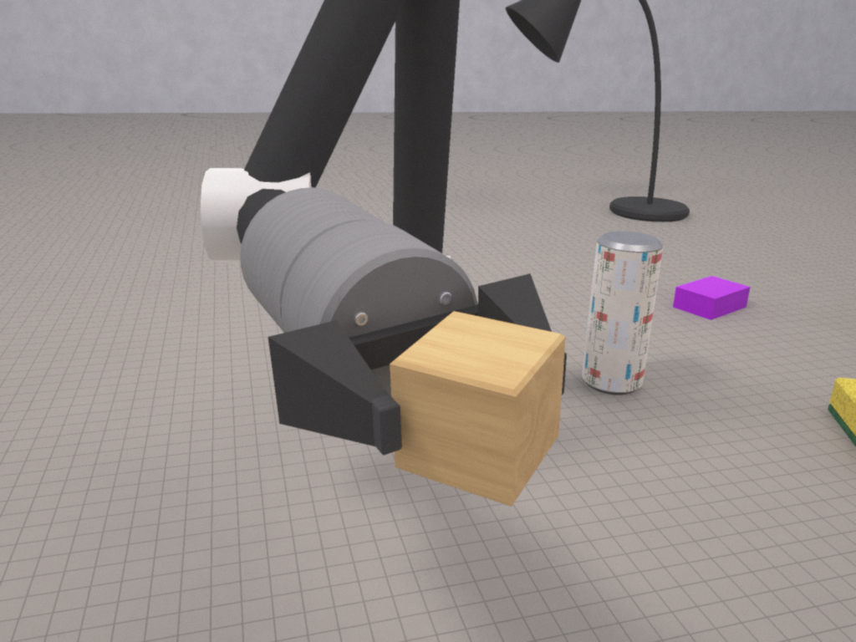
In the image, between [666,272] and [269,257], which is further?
[666,272]

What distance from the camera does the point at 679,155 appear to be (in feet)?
6.44

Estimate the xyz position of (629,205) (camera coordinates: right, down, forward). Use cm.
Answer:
(35.9, -20.6, 125.6)

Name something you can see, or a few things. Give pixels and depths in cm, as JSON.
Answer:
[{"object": "can", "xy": [621, 311], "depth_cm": 58.1}]

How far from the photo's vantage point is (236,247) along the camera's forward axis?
0.38m

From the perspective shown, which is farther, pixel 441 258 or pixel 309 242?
pixel 309 242

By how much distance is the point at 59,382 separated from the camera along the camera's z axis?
0.61 m

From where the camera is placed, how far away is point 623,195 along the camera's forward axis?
1430mm

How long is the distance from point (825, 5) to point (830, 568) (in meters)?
3.70

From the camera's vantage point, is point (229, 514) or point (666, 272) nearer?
point (229, 514)

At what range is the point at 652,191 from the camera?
1259mm

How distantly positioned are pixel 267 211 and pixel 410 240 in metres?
0.09

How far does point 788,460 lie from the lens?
20.54 inches

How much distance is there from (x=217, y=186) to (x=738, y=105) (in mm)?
3540

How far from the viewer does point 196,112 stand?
275.9 cm

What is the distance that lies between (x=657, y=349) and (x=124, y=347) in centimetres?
52.3

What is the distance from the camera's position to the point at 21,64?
2548 mm

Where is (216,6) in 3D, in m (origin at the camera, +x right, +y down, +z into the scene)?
(-0.790, -1.179, 2.646)
